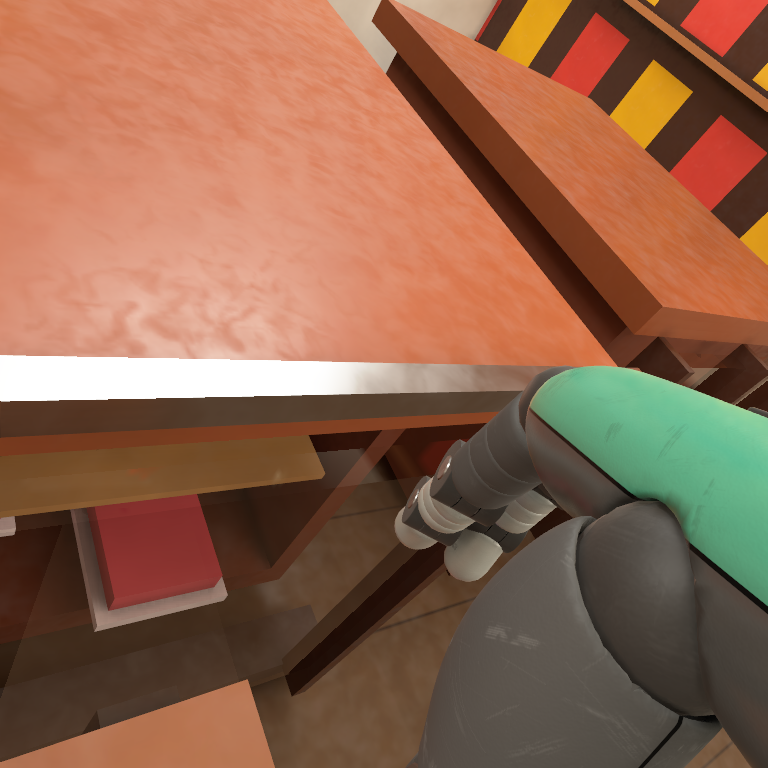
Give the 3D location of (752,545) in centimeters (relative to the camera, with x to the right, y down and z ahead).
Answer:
(4.4, 1.9, 7.6)

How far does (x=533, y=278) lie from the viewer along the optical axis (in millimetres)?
856

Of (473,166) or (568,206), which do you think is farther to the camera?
(473,166)

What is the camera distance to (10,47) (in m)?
0.590

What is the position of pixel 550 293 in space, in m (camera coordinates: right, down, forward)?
(0.225, -0.122, 0.851)

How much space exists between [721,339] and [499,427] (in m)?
1.378

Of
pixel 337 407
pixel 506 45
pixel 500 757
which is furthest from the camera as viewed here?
pixel 506 45

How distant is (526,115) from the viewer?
156.4 centimetres

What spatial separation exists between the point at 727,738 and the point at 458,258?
1.797 m

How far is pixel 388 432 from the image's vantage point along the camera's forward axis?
102.4cm

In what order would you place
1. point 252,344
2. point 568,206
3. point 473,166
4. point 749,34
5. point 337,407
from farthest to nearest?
point 749,34
point 473,166
point 568,206
point 252,344
point 337,407

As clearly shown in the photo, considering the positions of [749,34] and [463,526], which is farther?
[749,34]

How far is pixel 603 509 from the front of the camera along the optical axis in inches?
4.24

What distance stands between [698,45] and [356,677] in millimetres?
2710

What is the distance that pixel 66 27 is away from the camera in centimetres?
66.9

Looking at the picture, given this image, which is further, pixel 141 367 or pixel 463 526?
pixel 141 367

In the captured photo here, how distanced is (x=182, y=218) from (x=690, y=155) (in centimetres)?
263.5

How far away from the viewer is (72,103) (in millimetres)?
580

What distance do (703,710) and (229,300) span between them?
46.5cm

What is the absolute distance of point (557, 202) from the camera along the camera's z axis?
4.125 ft

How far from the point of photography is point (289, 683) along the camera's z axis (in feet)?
4.016

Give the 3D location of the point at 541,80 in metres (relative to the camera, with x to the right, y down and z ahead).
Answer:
(0.505, -0.973, 2.022)

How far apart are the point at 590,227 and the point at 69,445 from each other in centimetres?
103.7
